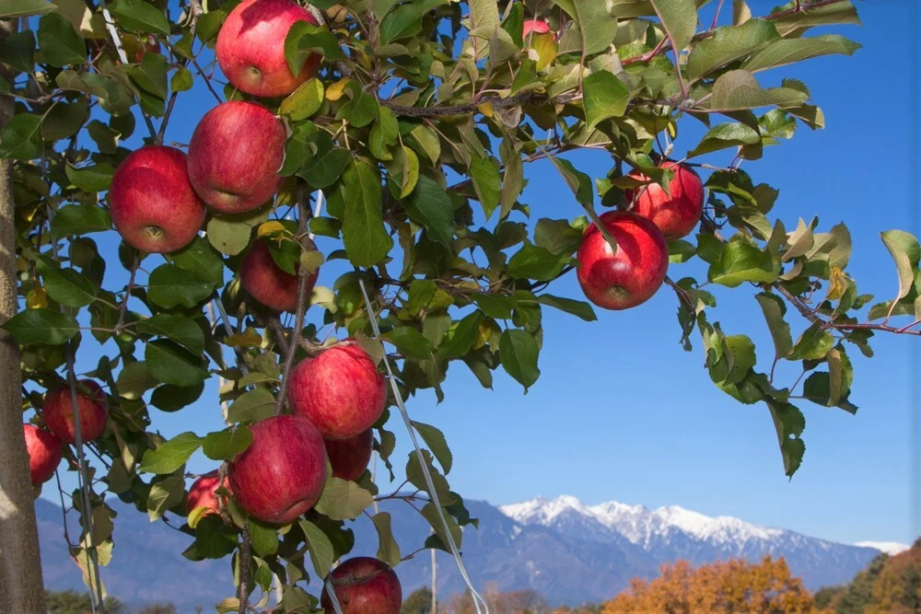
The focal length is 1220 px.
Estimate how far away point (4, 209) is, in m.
1.21
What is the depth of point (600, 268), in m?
1.10
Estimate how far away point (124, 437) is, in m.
1.39
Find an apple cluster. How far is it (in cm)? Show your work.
Position in the image: (639, 239)
Edge pixels: (591, 300), (693, 171)
Span in the image = √((693 − 591)² + (300 − 171)²) = 164 px
Real span ≈ 14.6 cm
Depth = focal length × real span ÷ span in the image = 1220 × 14.6 ÷ 164 = 108.6 cm
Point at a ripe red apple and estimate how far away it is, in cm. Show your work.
Position in the image: (237, 156)
Edge pixels: (226, 213), (248, 102)
Span in the image = √((248 − 226)² + (213 − 102)²) = 113 px
Real span ≈ 9.1 cm
Depth = focal length × real span ÷ span in the image = 1220 × 9.1 ÷ 113 = 98.2 cm
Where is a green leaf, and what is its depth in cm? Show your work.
Position in the image: (799, 51)
Edge pixels: (743, 64), (861, 45)
Span in the image = √((861 − 743)² + (64 − 45)²) = 120 px
Real span ≈ 8.6 cm
Depth = focal length × real span ÷ span in the image = 1220 × 8.6 ÷ 120 = 87.4 cm
